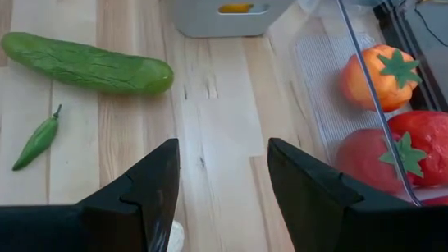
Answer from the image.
<question>Name the wider object in real life: the small green chilli or the cucumber. Answer in JSON.</question>
<answer>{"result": "cucumber"}</answer>
<question>To drag the cucumber across to the small green chilli, does it go up or down in the image? Answer in JSON.</question>
<answer>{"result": "down"}</answer>
<question>Give the horizontal direction the cucumber has to move in to be centred in the image. Answer in JSON.</question>
<answer>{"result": "right"}</answer>
